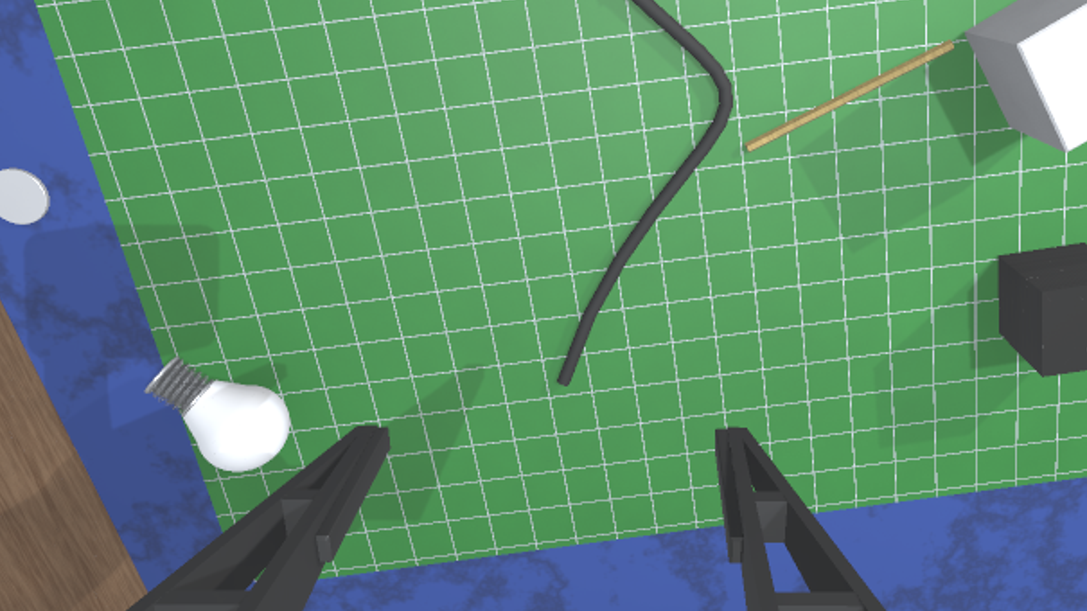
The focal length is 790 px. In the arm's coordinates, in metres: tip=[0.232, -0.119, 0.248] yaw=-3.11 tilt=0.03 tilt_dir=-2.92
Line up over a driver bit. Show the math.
Driver bit: at (850, 96)
Spot straight below the gripper: (589, 188)
Gap right in the picture ~ 0.097 m
Gap up in the picture ~ 0.038 m
Picture right, in the arm's axes = (cos(yaw), sin(yaw)) = (cos(-3.11), sin(-3.11)) = (-1.000, -0.032)
Picture up, in the arm's axes = (-sin(yaw), cos(yaw)) = (0.032, -1.000)
Move = gap right * picture right + gap up * picture up = 0.097 * (-1.000, -0.032) + 0.038 * (0.032, -1.000) = (-0.096, -0.041) m
Goal = tip + move = (0.232, -0.119) + (-0.096, -0.041) = (0.136, -0.160) m
Length of the move = sqrt((-0.096)**2 + (-0.041)**2) = 0.104 m
Lined up before moving (within 0.02 m)? 0.104 >= 0.02, so no
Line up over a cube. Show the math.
Cube: at (1075, 56)
Spot straight below the gripper: (589, 188)
Gap right in the picture ~ 0.158 m
Gap up in the picture ~ 0.058 m
Picture right, in the arm's axes = (cos(yaw), sin(yaw)) = (cos(-3.11), sin(-3.11)) = (-1.000, -0.032)
Picture up, in the arm's axes = (-sin(yaw), cos(yaw)) = (0.032, -1.000)
Move = gap right * picture right + gap up * picture up = 0.158 * (-1.000, -0.032) + 0.058 * (0.032, -1.000) = (-0.156, -0.063) m
Goal = tip + move = (0.232, -0.119) + (-0.156, -0.063) = (0.076, -0.182) m
Length of the move = sqrt((-0.156)**2 + (-0.063)**2) = 0.168 m
Lined up before moving (within 0.02 m)? 0.168 >= 0.02, so no
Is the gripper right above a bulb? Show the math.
Bulb: at (225, 416)
Spot straight below the gripper: (589, 188)
Gap right in the picture ~ -0.136 m
Gap up in the picture ~ -0.081 m
Picture right, in the arm's axes = (cos(yaw), sin(yaw)) = (cos(-3.11), sin(-3.11)) = (-1.000, -0.032)
Picture up, in the arm's axes = (-sin(yaw), cos(yaw)) = (0.032, -1.000)
Move = gap right * picture right + gap up * picture up = -0.136 * (-1.000, -0.032) + (-0.081) * (0.032, -1.000) = (0.133, 0.085) m
Goal = tip + move = (0.232, -0.119) + (0.133, 0.085) = (0.365, -0.034) m
Length of the move = sqrt(0.133**2 + 0.085**2) = 0.158 m
Lined up (within 0.02 m)? 0.158 >= 0.02, so no
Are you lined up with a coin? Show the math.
Coin: at (17, 196)
Spot straight below the gripper: (589, 188)
Gap right in the picture ~ -0.212 m
Gap up in the picture ~ -0.002 m
Picture right, in the arm's axes = (cos(yaw), sin(yaw)) = (cos(-3.11), sin(-3.11)) = (-1.000, -0.032)
Picture up, in the arm's axes = (-sin(yaw), cos(yaw)) = (0.032, -1.000)
Move = gap right * picture right + gap up * picture up = -0.212 * (-1.000, -0.032) + (-0.002) * (0.032, -1.000) = (0.212, 0.009) m
Goal = tip + move = (0.232, -0.119) + (0.212, 0.009) = (0.444, -0.110) m
Length of the move = sqrt(0.212**2 + 0.009**2) = 0.212 m
Lined up (within 0.02 m)? 0.212 >= 0.02, so no
